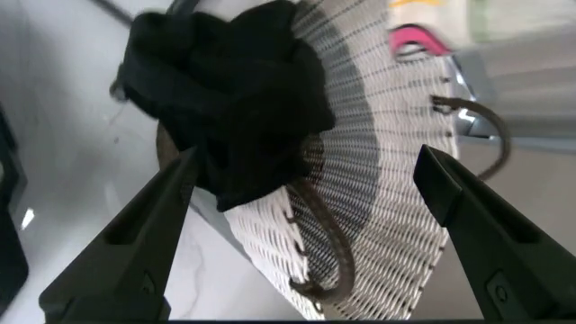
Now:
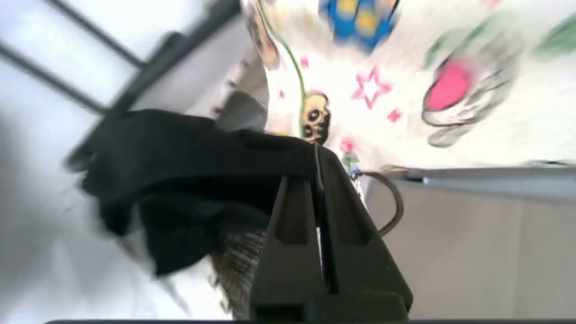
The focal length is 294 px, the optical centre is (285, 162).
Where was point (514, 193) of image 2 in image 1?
out of view
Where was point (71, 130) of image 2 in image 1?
[114, 53]
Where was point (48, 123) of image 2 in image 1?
[89, 45]
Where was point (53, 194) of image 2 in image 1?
[99, 124]
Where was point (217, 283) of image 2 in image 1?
[294, 220]
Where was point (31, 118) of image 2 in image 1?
[72, 37]
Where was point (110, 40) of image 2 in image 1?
out of view
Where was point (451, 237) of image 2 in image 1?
[525, 200]
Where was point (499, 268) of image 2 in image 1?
out of view
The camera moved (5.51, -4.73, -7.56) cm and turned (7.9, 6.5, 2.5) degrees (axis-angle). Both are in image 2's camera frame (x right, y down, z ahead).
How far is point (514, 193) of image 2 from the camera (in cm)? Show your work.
In image 1: out of view, so can't triangulate
Depth ~ 96.4 cm
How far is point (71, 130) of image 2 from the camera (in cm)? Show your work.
In image 1: (114, 53)
Lens distortion: small
Corrected for the turn = (114, 53) rotated by (-7.9, -6.5, -2.5) degrees = (70, 99)
Disparity in y = 99 - 130 = -31 px
Pixels from centre = 99 - 162 = -63 px
Depth = (focal length * move down - pixels from centre * move ahead) / disparity = (294 * (-4.73) - (-63) * (-7.56)) / (-31) = (-1390.62 - 476.28) / (-31) = -1866.9 / (-31) = 60.2 cm
